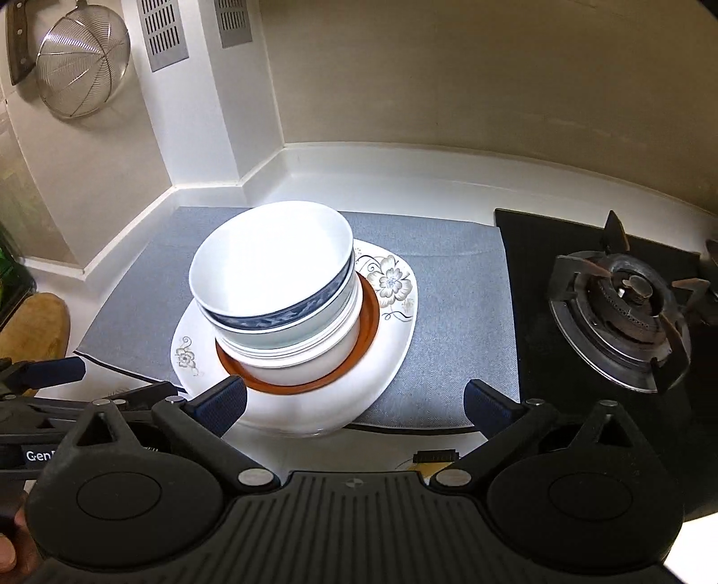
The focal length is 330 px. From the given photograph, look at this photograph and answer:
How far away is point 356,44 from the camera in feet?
1.283

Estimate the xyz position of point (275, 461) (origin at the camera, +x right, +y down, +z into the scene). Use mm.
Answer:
(-61, 118, 226)

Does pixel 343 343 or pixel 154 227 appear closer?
pixel 343 343

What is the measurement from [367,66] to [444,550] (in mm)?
543

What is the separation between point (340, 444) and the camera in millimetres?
233

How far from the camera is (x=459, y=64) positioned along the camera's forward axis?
379 millimetres

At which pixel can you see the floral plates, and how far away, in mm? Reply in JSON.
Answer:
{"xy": [395, 288], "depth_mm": 294}

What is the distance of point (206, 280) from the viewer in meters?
0.218

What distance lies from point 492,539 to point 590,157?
22.66 inches

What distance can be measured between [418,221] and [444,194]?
10.3cm

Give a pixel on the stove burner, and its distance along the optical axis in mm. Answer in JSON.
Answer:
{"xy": [624, 310], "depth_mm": 245}

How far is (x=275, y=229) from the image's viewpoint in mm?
251

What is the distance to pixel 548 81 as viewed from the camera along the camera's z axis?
352mm

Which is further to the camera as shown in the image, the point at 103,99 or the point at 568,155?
the point at 568,155

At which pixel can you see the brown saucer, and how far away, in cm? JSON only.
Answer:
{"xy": [368, 324], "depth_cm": 27.6}

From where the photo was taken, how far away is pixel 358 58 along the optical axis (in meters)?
0.409

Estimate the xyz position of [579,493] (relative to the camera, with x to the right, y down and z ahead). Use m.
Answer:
(0.042, 0.036, 0.045)

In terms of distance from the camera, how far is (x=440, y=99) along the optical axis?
42.8 centimetres

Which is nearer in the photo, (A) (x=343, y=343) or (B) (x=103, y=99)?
(A) (x=343, y=343)

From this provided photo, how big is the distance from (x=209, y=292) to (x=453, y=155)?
0.425 meters
